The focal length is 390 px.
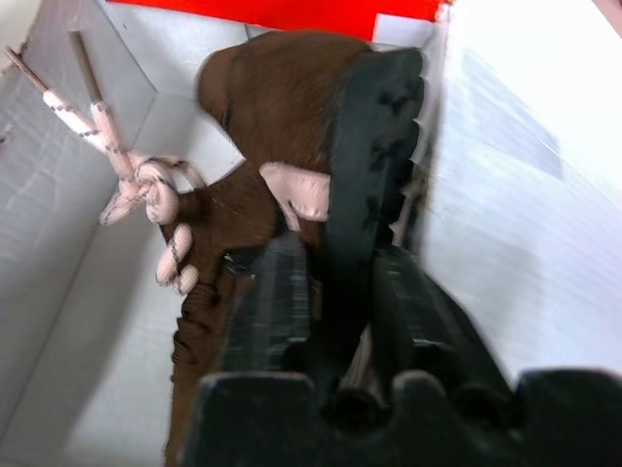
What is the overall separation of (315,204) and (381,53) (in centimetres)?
3.7

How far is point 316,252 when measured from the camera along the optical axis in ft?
0.296

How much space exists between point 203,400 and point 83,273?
194mm

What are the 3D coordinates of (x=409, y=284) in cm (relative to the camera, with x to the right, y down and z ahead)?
(2.1, 1.0, 7.7)

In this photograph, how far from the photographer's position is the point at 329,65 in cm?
8.7

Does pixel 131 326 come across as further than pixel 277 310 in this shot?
Yes

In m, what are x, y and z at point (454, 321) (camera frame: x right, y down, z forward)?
(0.027, 0.016, 0.070)

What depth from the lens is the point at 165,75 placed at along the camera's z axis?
0.241 metres

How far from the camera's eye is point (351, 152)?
0.083m

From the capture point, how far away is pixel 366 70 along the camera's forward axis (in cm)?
8.2

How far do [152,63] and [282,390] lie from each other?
238 millimetres

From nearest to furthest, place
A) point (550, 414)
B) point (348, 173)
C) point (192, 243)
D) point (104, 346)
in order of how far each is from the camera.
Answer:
point (550, 414)
point (348, 173)
point (192, 243)
point (104, 346)

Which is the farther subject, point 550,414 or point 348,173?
point 348,173

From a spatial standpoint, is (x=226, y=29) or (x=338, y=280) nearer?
(x=338, y=280)

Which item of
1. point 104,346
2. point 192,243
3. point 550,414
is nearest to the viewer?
point 550,414

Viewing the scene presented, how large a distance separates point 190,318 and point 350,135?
0.273 feet

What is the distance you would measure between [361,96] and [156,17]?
0.192 metres

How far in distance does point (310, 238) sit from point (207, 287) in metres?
0.053

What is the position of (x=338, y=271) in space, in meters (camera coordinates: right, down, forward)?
(0.008, 0.009, 0.089)

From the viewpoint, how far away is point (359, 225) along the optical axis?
87mm

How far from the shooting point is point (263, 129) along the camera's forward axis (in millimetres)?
95

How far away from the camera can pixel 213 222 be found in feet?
0.426

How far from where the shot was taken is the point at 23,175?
0.599 feet
